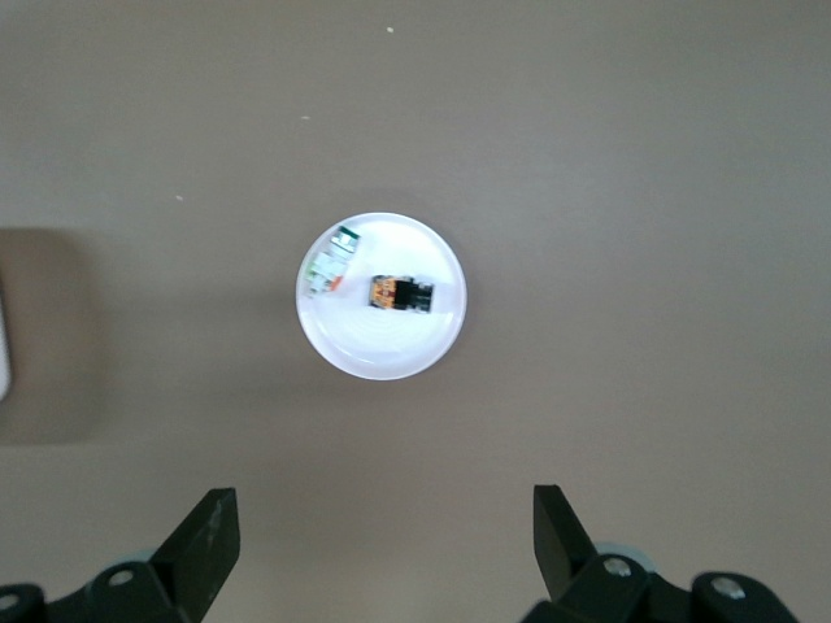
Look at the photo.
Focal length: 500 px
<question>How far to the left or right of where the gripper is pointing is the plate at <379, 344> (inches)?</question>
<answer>Left: 1.2in.</answer>
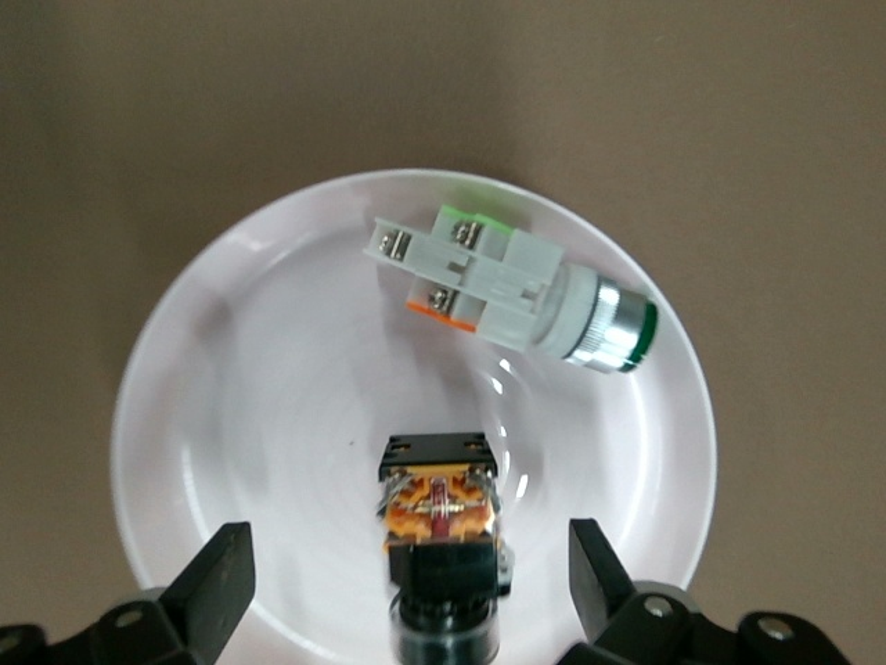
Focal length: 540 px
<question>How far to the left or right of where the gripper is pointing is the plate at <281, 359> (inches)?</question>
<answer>Left: 1.7in.</answer>
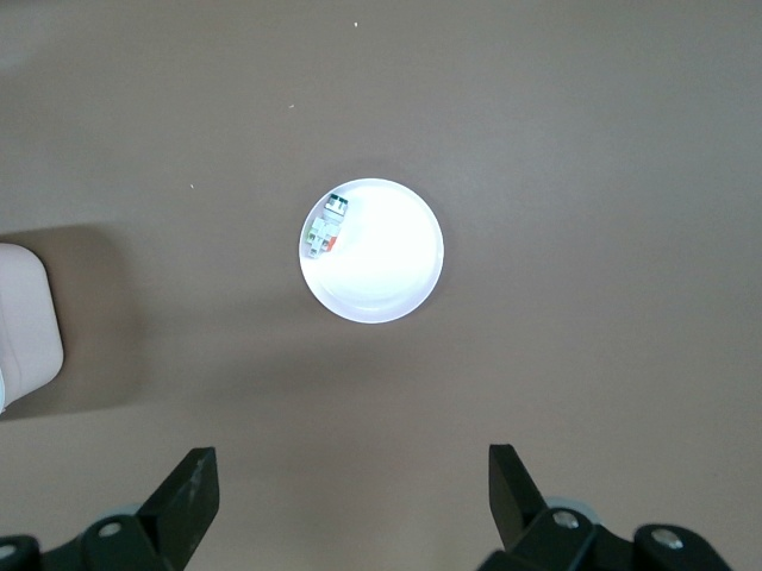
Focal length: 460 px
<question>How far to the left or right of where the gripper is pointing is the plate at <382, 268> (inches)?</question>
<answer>Right: 0.5in.</answer>
